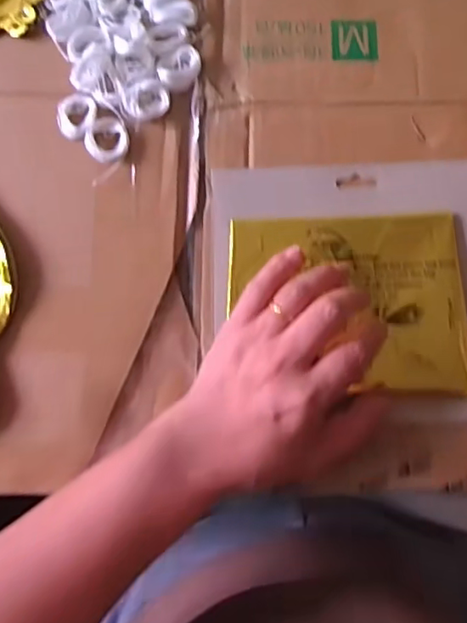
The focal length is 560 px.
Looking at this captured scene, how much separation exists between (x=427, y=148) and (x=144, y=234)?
0.201m

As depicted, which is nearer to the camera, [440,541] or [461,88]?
[461,88]

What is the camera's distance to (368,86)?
359 mm

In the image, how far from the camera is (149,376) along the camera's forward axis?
382 millimetres

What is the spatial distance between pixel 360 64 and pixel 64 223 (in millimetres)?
231

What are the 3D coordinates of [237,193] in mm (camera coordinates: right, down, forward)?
(3, -83, 370)

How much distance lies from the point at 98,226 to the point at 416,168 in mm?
217

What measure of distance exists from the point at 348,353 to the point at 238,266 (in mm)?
98

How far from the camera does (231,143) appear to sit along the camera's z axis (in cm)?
37.1

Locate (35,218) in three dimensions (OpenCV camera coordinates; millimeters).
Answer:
(-129, -67, 383)

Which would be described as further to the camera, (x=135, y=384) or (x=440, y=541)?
(x=440, y=541)

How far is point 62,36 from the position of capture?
372 millimetres

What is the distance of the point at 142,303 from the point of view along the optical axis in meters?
0.379

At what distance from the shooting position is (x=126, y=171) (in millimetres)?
376

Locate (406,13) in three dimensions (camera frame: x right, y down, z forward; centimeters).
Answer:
(12.6, -21.9, 35.8)

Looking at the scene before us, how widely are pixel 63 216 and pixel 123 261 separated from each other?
0.050 meters

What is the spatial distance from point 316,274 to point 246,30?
189 millimetres

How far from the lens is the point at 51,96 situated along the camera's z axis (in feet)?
1.249

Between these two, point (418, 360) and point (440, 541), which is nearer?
point (418, 360)

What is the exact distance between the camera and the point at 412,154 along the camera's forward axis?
0.358 metres

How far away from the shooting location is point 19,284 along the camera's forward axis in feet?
1.256
